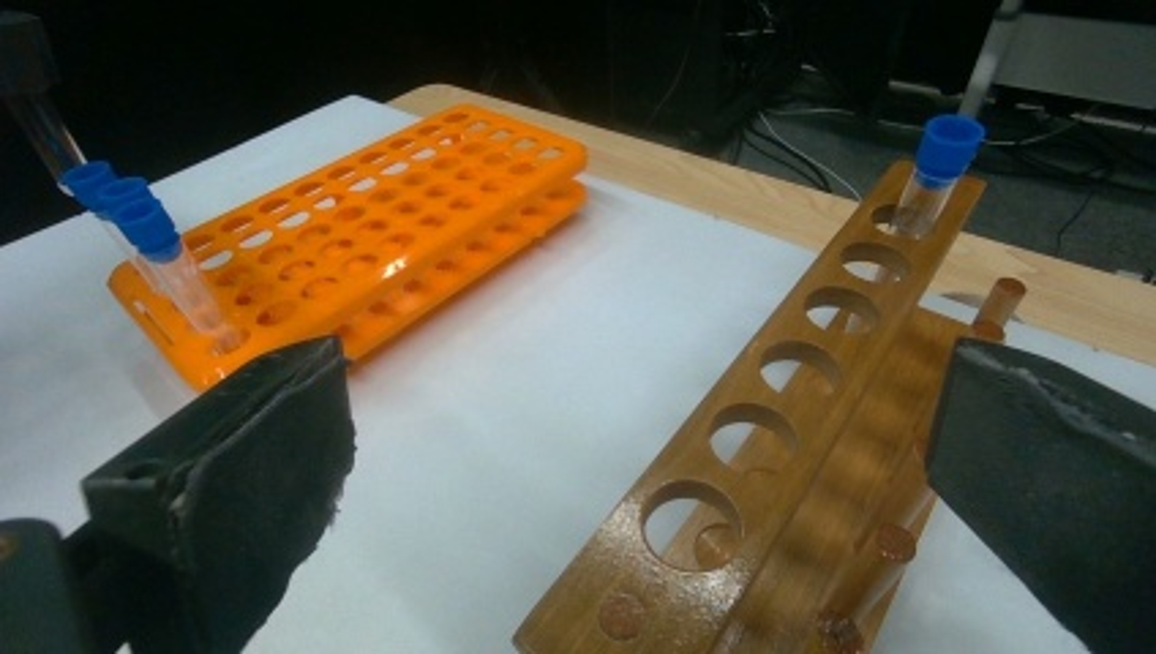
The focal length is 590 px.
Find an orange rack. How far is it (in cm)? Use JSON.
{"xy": [333, 257], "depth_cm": 30.1}
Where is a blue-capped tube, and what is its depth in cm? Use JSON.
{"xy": [952, 132], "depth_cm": 19.0}
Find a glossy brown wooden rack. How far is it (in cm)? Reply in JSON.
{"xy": [699, 581], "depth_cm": 12.9}
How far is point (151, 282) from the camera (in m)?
0.260
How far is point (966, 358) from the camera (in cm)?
7.8
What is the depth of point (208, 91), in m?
1.020
